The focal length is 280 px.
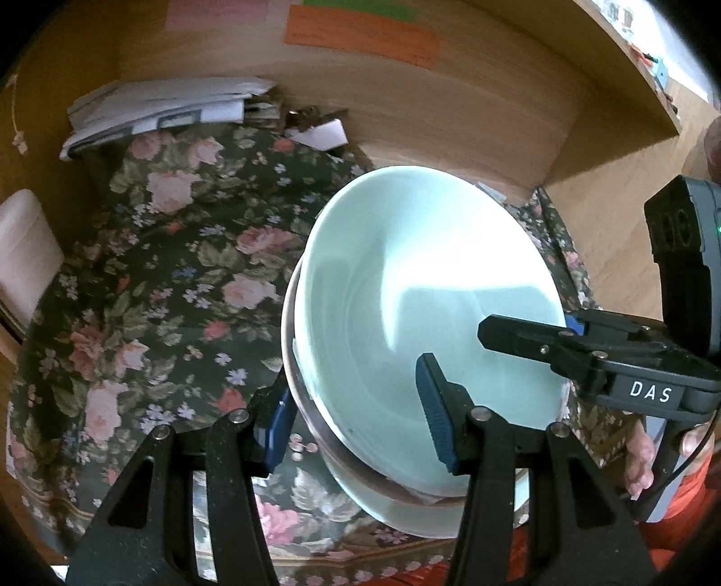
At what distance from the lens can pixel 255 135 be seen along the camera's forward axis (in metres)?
0.233

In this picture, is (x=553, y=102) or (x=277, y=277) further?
(x=553, y=102)

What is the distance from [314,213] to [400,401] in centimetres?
25.6

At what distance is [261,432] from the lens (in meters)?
0.070

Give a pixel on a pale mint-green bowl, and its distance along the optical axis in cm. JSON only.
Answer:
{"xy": [405, 315], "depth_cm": 14.9}

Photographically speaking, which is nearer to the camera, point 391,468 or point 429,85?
point 391,468

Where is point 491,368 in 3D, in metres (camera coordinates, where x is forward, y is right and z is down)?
(0.144, 0.077, 0.045)

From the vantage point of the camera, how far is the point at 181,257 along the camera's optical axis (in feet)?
0.776

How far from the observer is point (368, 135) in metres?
0.370

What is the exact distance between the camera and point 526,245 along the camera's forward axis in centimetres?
14.2

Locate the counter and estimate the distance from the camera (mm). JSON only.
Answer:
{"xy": [157, 270], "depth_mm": 220}

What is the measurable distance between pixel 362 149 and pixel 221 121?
0.794 ft

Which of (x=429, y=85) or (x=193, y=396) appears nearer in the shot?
(x=193, y=396)

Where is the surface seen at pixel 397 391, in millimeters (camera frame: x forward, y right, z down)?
(128, 19, 49)

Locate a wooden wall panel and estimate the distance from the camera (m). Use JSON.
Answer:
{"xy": [450, 112], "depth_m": 0.348}

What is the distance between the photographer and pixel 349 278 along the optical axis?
13.0 centimetres

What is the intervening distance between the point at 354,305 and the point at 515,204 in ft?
1.723

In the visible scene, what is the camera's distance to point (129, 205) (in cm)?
20.9

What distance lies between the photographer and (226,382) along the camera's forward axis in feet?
0.569

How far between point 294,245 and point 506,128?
406 millimetres
